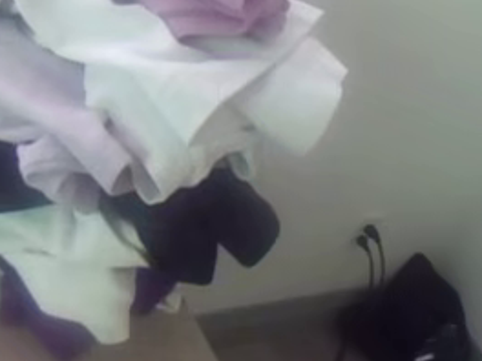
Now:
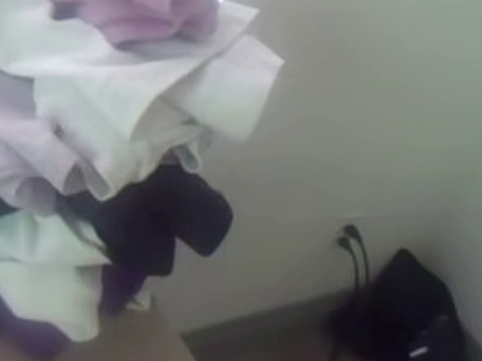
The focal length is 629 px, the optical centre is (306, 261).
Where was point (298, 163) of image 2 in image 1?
[326, 158]
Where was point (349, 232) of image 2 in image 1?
[368, 232]
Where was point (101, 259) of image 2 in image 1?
[139, 262]
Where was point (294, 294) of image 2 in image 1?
[307, 288]
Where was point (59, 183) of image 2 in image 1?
[107, 183]
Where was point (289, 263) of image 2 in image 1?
[305, 257]
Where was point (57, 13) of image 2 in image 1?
out of view
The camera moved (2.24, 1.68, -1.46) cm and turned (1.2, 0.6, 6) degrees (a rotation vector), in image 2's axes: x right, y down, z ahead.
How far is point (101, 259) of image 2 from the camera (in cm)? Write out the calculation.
In image 1: (139, 262)
Lens distortion: too large to triangulate
Estimated depth ≈ 31.6 cm
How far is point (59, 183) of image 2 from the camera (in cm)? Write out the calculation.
In image 1: (107, 183)
Lens distortion: too large to triangulate
Estimated depth ≈ 26.4 cm
